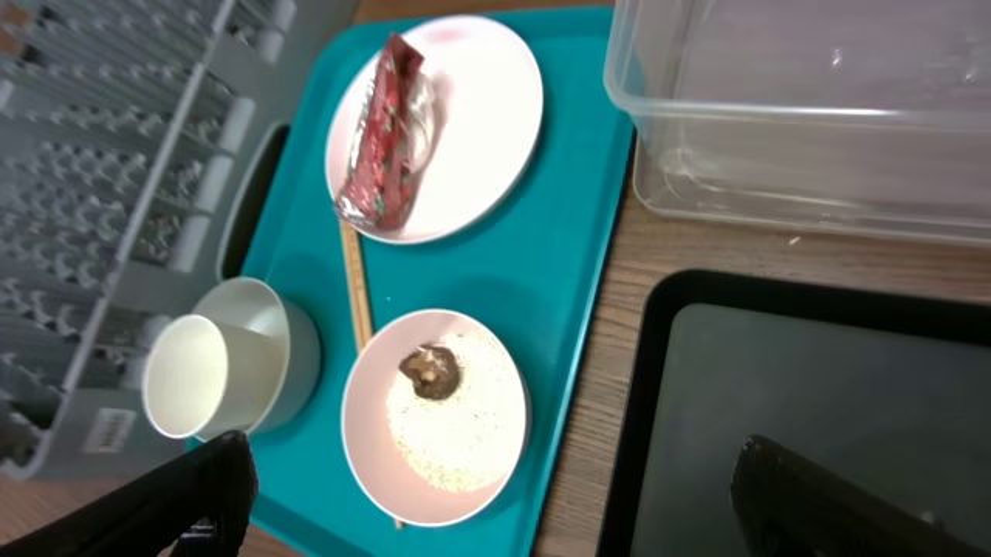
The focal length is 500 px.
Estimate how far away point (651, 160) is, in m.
0.31
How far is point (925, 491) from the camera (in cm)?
22.5
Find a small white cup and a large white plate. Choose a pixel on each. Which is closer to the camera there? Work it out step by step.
Small white cup: pixel (211, 379), depth ≈ 30.7 cm
Large white plate: pixel (480, 62), depth ≈ 38.6 cm
Compare the depths: 30.7 < 38.6
Closer to the camera: small white cup
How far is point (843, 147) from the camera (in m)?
0.24
